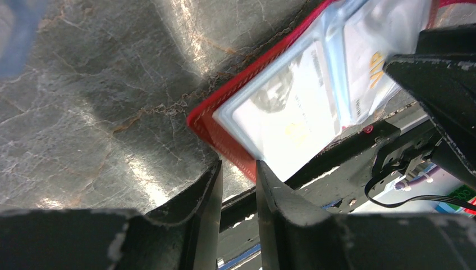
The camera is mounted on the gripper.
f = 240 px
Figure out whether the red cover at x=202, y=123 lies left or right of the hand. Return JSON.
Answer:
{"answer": "left"}
